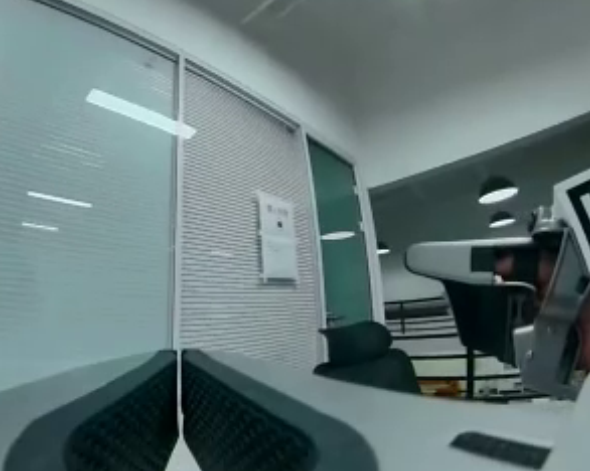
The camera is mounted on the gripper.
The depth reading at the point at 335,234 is 2.37 metres.
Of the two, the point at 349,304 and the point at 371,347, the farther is the point at 349,304.
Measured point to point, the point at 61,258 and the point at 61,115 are 0.54 metres apart.
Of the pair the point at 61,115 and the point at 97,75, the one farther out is the point at 97,75.
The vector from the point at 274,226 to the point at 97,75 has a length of 1.17 metres.
